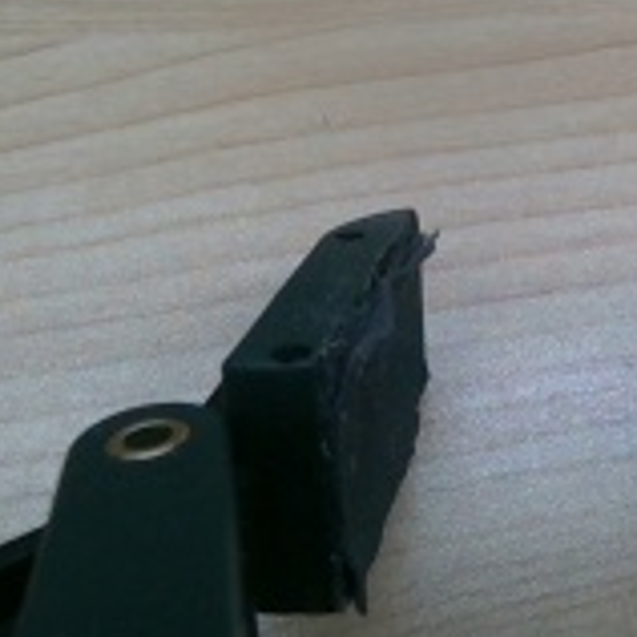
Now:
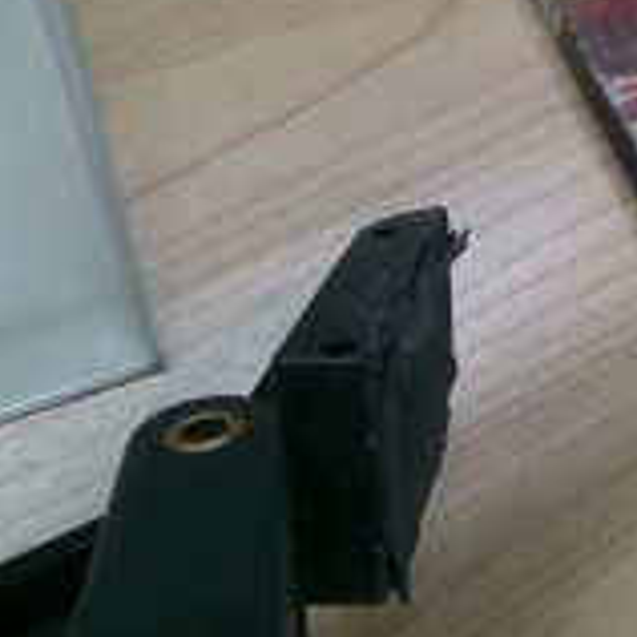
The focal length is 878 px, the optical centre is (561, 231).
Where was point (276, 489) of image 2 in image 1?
on the gripper
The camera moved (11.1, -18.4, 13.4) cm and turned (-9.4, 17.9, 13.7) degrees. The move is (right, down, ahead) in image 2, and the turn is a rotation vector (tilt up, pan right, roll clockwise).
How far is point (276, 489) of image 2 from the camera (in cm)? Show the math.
In image 1: it moves with the camera, so can't triangulate
Depth ≈ 6.0 cm
